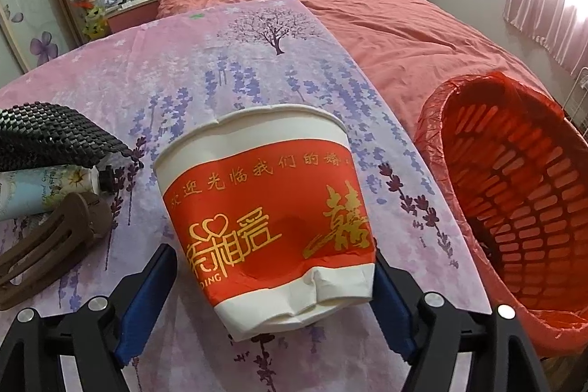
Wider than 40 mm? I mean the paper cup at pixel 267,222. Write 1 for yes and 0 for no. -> 1
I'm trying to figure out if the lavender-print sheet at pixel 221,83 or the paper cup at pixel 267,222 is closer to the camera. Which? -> paper cup
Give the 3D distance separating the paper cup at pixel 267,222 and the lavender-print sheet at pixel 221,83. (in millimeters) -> 150
